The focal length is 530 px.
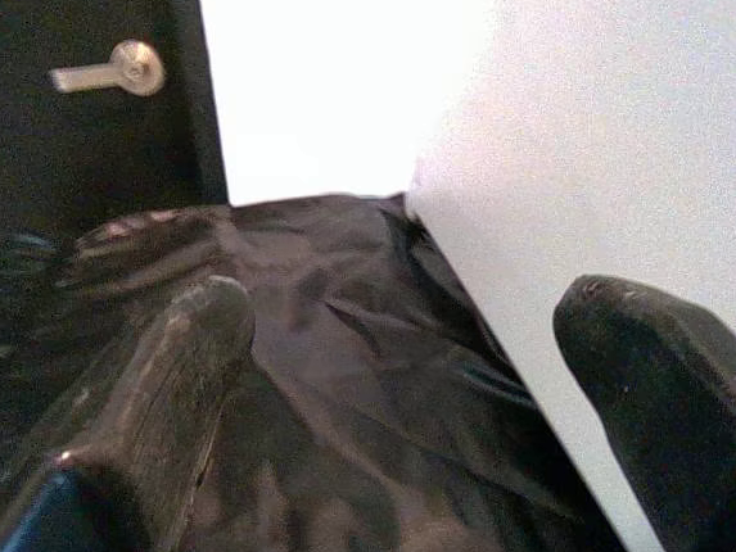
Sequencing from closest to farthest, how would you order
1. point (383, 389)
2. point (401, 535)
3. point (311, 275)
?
point (401, 535), point (383, 389), point (311, 275)

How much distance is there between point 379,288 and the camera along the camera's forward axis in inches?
16.03

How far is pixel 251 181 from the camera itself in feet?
2.26

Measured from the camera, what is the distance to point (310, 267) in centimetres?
44.5

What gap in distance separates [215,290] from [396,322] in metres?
0.28

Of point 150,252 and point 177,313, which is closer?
point 177,313

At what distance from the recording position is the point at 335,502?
222mm

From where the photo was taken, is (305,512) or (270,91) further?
(270,91)

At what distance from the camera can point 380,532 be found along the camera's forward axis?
209mm

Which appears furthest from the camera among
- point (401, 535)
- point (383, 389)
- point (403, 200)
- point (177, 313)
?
point (403, 200)

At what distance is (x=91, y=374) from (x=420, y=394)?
23.8 centimetres

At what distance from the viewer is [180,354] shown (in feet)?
0.23

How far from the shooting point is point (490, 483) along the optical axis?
236 millimetres

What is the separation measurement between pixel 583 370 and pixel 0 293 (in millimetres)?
465

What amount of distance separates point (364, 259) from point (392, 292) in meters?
0.06

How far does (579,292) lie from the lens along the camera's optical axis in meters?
0.10

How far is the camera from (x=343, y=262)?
453mm

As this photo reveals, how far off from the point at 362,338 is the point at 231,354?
0.26 meters

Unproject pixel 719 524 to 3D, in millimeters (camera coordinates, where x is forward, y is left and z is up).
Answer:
(63, -42, -30)

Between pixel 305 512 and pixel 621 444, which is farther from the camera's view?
pixel 305 512

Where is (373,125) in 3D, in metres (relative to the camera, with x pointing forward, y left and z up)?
(0.702, -0.007, 0.202)

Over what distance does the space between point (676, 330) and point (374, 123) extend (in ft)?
2.19

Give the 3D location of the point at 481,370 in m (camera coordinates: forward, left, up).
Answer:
(0.308, -0.067, -0.056)
